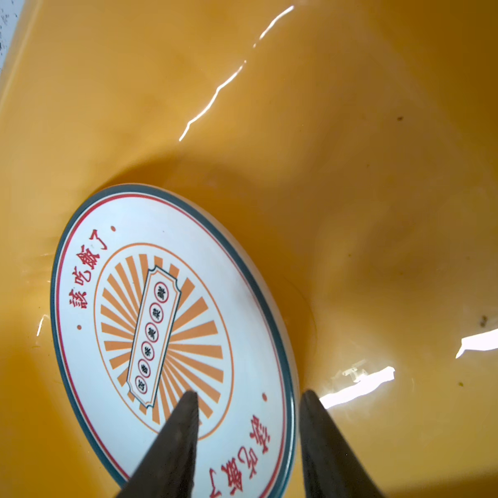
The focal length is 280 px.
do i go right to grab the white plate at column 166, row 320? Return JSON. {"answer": false}
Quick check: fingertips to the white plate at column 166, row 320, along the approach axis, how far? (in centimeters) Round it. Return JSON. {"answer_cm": 6}
